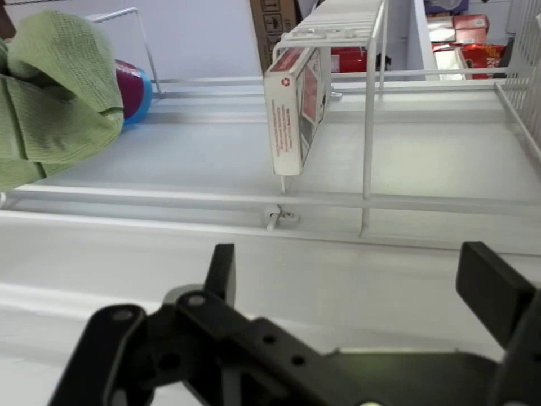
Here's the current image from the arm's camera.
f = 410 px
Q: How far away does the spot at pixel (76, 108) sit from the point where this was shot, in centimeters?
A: 35.4 cm
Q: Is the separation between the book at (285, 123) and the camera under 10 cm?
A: nope
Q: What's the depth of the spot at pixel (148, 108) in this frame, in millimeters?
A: 528 mm
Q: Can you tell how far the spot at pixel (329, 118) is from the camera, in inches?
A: 18.6 in
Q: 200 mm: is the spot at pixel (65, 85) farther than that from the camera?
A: yep
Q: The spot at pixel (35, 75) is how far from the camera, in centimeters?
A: 34.3 cm
